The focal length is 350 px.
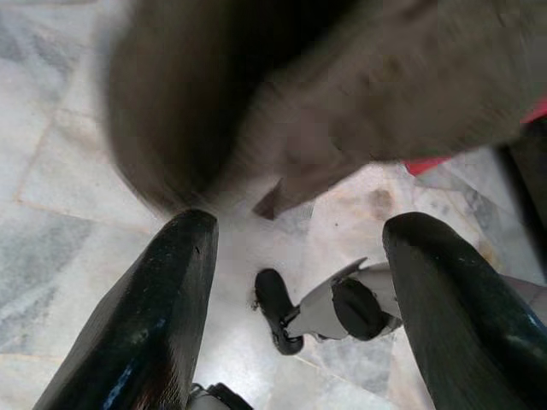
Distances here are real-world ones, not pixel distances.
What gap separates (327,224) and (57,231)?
0.57 metres

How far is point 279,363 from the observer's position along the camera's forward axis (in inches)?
28.32

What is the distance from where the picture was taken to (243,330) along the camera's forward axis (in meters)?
0.70

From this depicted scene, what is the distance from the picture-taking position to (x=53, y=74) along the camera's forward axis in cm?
67.3

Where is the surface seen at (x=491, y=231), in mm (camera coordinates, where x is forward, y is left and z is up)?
(1123, -708, -89)

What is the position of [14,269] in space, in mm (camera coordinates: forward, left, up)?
(584, 451, -112)

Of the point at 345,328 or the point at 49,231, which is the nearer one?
the point at 345,328

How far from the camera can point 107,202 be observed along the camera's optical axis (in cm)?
66.4

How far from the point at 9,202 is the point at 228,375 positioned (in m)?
0.51

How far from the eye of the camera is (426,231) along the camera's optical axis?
0.274ft

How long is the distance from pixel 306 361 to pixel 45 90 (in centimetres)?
76.7

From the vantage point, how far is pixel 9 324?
1.866 feet

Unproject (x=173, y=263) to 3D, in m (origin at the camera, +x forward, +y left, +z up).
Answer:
(0.067, 0.020, -0.012)

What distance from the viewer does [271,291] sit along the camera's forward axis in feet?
2.32

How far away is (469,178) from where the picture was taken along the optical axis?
1134 millimetres

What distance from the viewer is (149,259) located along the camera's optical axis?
2.70 inches

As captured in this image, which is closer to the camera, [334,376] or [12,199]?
[12,199]

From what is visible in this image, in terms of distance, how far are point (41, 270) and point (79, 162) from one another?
0.683 ft

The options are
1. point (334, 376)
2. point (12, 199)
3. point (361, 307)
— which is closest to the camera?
point (361, 307)

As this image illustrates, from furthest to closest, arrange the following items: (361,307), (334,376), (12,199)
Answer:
(334,376)
(12,199)
(361,307)

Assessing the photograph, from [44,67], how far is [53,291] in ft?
1.43
